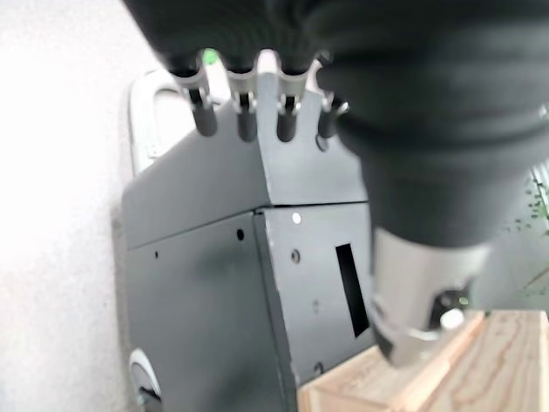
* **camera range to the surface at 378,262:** 85 mm.
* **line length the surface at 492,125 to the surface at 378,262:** 47 mm.
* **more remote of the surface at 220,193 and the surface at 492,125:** The surface at 220,193.
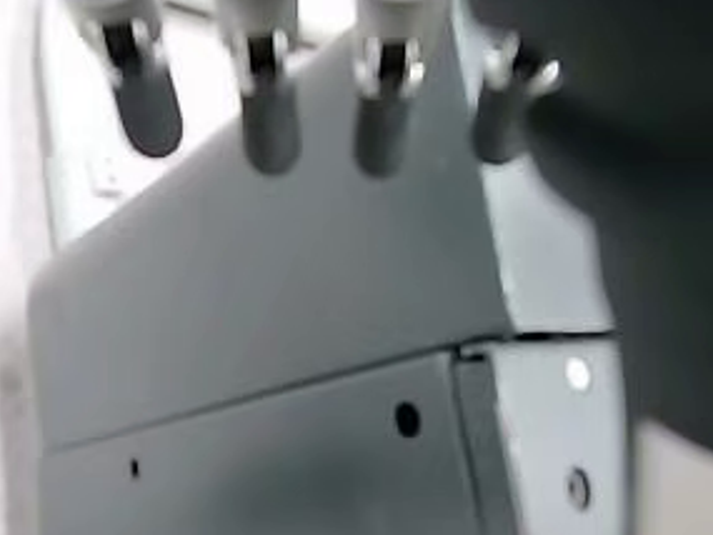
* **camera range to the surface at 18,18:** 658 mm.
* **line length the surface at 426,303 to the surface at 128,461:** 203 mm.
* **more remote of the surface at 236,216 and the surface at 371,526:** The surface at 236,216.
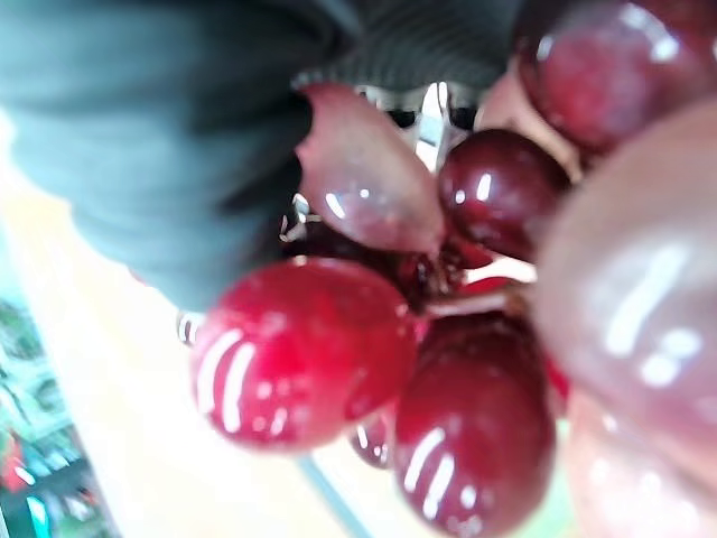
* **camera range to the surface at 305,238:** 90 mm.
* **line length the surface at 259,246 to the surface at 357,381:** 34 mm.
